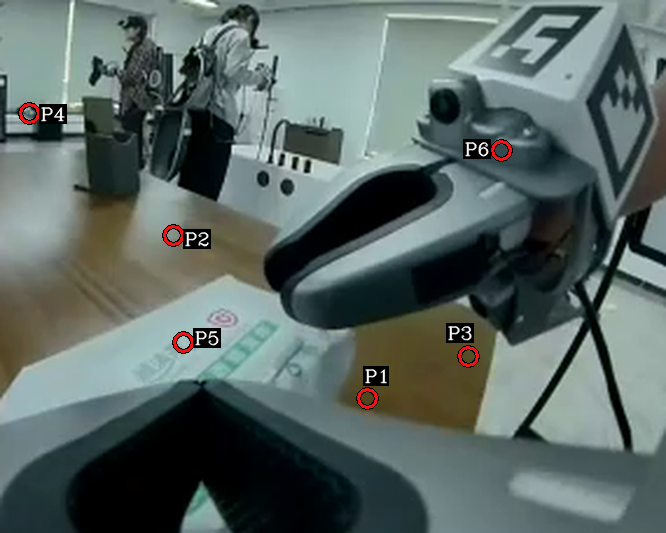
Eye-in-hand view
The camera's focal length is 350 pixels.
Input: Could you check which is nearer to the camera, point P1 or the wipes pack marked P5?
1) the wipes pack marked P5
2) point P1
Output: 1
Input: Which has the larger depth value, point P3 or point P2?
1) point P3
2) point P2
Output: 2
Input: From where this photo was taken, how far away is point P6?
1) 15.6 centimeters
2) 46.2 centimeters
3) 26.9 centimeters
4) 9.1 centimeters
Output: 1
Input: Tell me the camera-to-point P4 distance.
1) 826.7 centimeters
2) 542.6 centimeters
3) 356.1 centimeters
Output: 3
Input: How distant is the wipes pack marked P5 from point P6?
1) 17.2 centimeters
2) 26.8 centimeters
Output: 1
